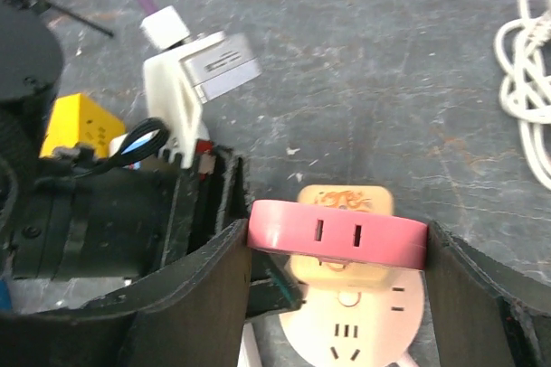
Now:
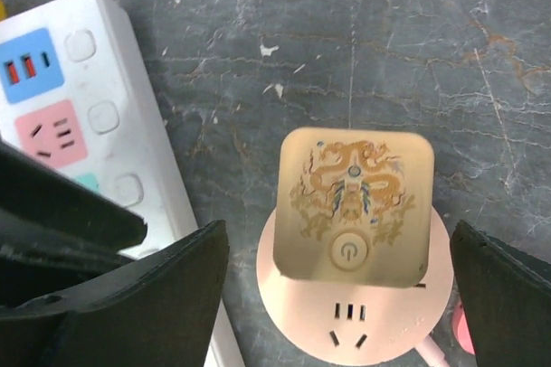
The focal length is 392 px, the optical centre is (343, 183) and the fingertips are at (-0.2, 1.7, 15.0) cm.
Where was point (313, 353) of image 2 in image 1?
[318, 366]
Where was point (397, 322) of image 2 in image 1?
[382, 339]
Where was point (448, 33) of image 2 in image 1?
[416, 137]
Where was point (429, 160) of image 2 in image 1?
[389, 201]
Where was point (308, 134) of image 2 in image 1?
[314, 188]
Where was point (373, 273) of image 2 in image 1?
[354, 270]
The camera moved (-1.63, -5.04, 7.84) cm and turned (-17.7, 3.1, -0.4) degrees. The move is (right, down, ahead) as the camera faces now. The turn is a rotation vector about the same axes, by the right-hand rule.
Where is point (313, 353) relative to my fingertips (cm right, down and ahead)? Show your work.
Same point in image 1: (318, 366)
Lens distortion: small
Without the rotation = (318, 366) rotated by (17.7, -3.1, 0.4) degrees = (299, 234)
Parallax in y = 234 - 353 = -119 px
Pixels from centre = 234 - 183 = 51 px
Depth = (focal length × move down - pixels from centre × move ahead) / parallax = (392 × (-5.04) - 51 × 7.84) / (-119) = (-1975.68 - 399.84) / (-119) = -2375.52 / (-119) = 20.0 cm
Right of the camera = (x - centre x) × depth / focal length = (313 - 343) × 20.0 / 392 = -1.5 cm
Down from the camera = (y - centre y) × depth / focal length = (353 - 183) × 20.0 / 392 = 8.7 cm
Offset = (right, down, depth) - fingertips = (-1.5, 8.7, 20.0) - (-0.2, 1.7, 15.0) = (-1.3, 7.0, 5.0) cm
Between the fingers? no
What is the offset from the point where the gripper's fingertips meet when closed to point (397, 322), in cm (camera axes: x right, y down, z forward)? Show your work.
Same point in image 1: (382, 339)
Lens distortion: small
Without the rotation = (382, 339) rotated by (17.7, -3.1, 0.4) degrees = (358, 210)
Parallax in y = 210 - 322 = -112 px
Pixels from centre = 210 - 183 = 27 px
Depth = (focal length × move down - pixels from centre × move ahead) / parallax = (392 × (-5.04) - 27 × 7.84) / (-112) = (-1975.68 - 211.68) / (-112) = -2187.36 / (-112) = 19.5 cm
Right of the camera = (x - centre x) × depth / focal length = (397 - 343) × 19.5 / 392 = 2.7 cm
Down from the camera = (y - centre y) × depth / focal length = (322 - 183) × 19.5 / 392 = 6.9 cm
Offset = (right, down, depth) - fingertips = (2.7, 6.9, 19.5) - (-0.2, 1.7, 15.0) = (2.9, 5.2, 4.5) cm
Between the fingers? no
